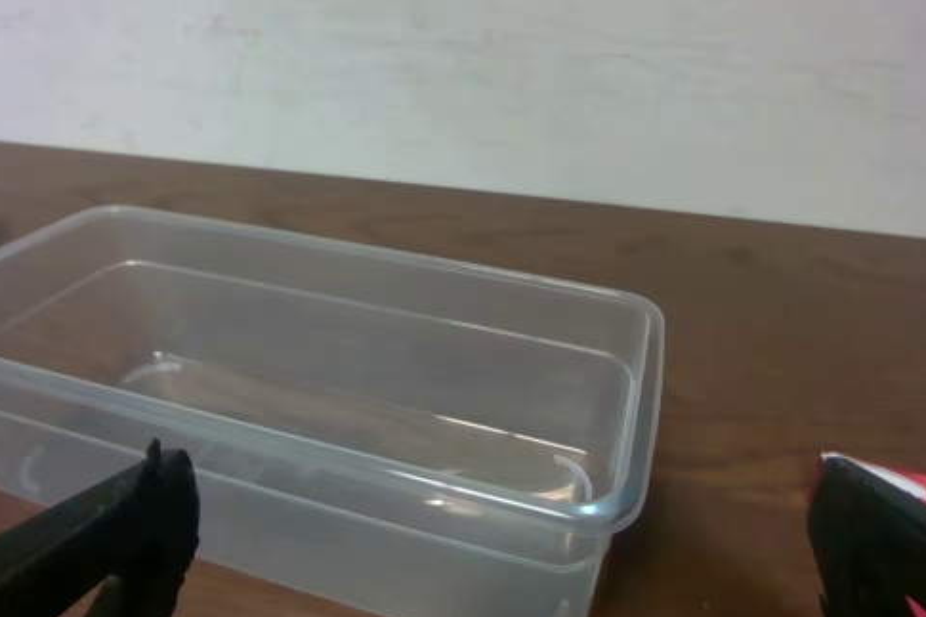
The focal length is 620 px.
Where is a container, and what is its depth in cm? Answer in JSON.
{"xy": [403, 398], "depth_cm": 34.9}
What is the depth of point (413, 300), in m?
0.318
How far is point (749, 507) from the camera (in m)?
0.306
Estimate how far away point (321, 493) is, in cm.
20.9
